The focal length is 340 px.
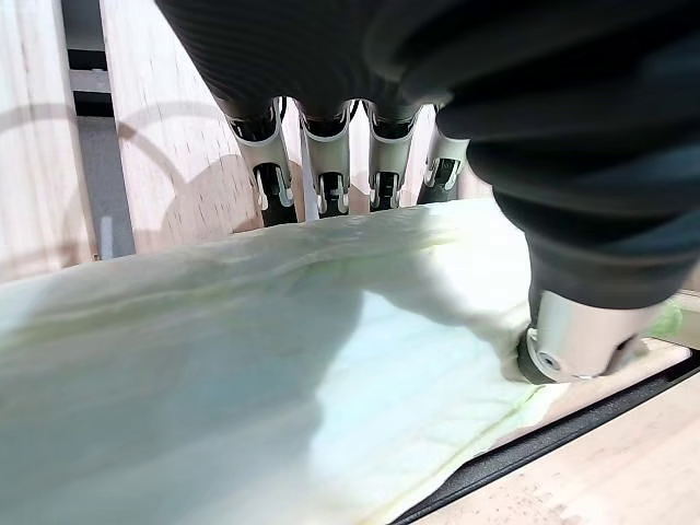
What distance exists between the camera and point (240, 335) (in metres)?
0.09

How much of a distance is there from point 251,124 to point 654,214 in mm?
103

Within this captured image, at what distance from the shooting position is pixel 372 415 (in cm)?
9.7

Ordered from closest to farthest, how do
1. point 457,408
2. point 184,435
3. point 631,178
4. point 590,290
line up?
point 631,178, point 590,290, point 184,435, point 457,408

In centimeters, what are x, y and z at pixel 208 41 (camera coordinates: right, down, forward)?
(-2.8, -4.5, 6.3)

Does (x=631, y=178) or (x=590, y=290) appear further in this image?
(x=590, y=290)

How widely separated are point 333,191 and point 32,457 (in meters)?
0.12

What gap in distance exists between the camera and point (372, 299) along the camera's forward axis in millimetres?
103

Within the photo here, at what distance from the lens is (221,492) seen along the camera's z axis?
0.08 meters

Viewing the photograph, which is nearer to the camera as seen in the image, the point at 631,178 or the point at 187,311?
the point at 631,178

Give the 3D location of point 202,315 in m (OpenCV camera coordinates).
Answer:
(-0.040, 0.009, 0.089)

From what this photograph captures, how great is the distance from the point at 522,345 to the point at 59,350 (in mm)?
121

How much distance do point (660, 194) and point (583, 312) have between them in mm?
33

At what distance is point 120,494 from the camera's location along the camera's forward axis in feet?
0.26

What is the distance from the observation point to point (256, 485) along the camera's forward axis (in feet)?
0.27

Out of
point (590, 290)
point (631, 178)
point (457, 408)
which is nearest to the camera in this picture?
point (631, 178)

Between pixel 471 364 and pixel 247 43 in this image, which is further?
pixel 471 364

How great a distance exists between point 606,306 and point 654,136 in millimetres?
35

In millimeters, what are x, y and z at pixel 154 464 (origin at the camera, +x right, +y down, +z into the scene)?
(-48, 43, 81)

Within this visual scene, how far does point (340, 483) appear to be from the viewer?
9.1cm

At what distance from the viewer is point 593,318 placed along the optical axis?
0.07 metres

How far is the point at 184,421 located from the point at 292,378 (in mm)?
27

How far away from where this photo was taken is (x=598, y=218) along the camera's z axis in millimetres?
49
